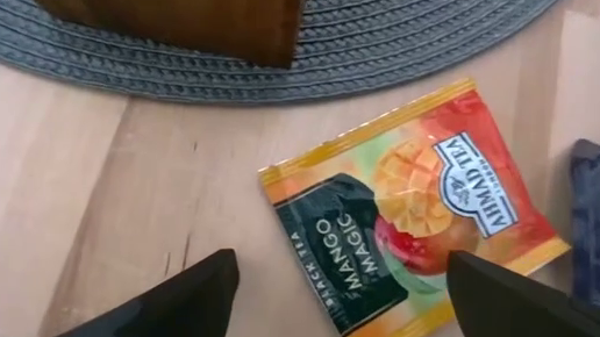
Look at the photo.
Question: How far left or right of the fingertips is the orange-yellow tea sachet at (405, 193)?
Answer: 0.016 m to the right

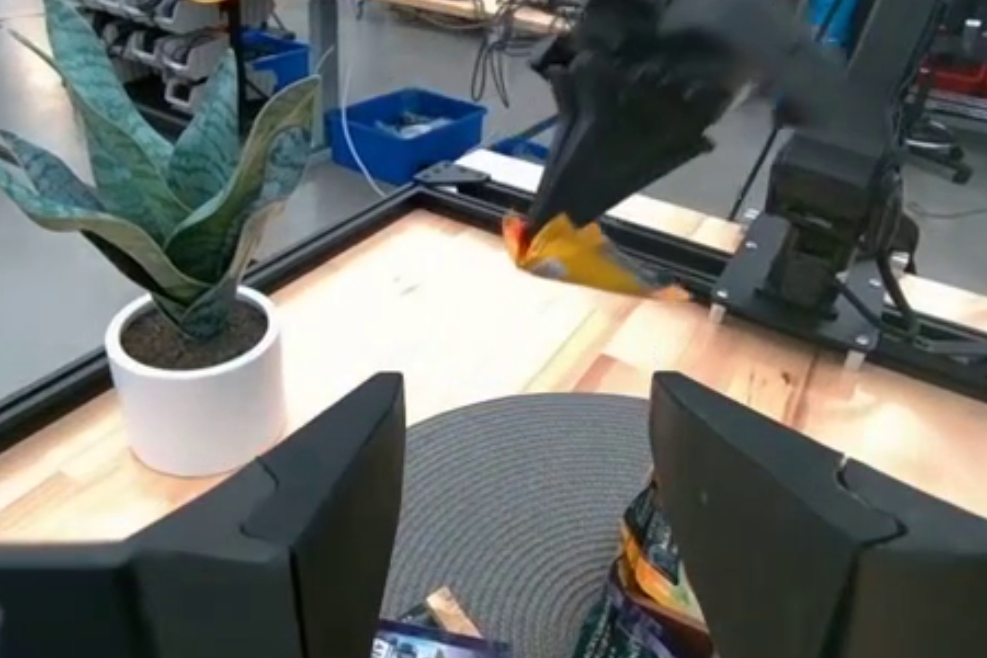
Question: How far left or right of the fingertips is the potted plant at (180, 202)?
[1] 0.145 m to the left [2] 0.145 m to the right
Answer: 1

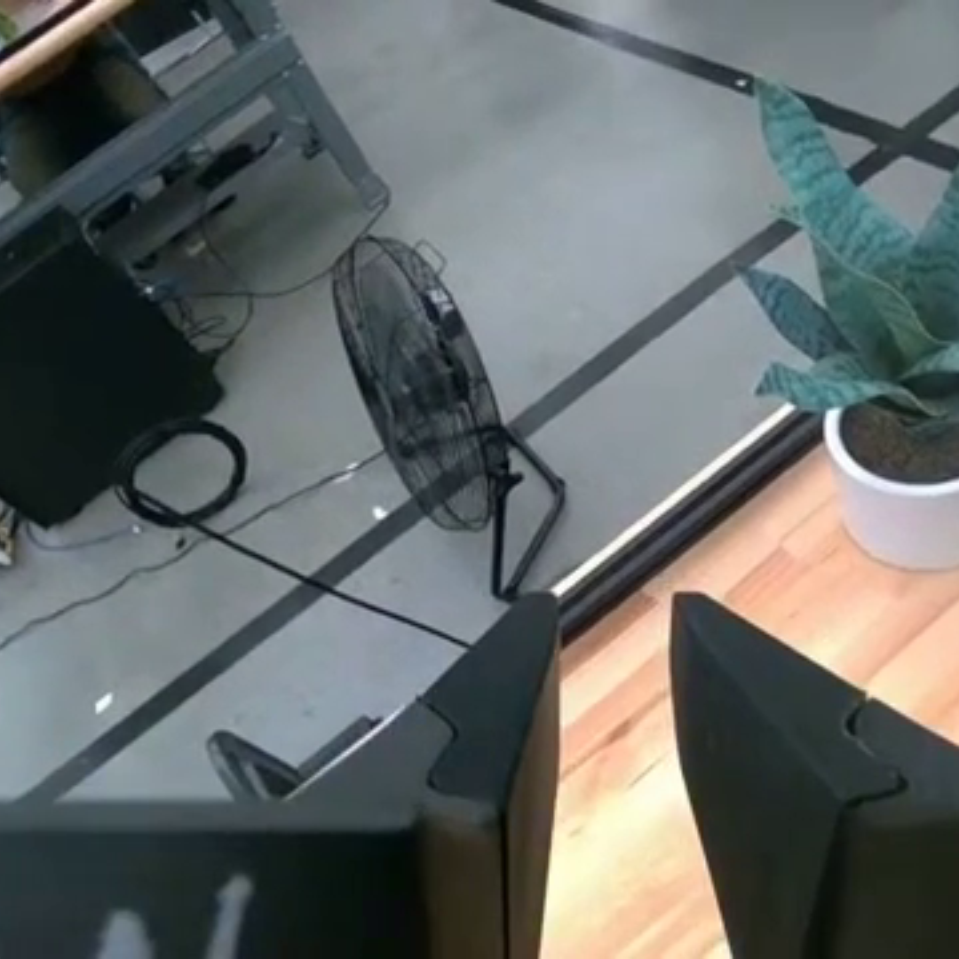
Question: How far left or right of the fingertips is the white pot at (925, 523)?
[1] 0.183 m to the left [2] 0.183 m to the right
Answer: 2

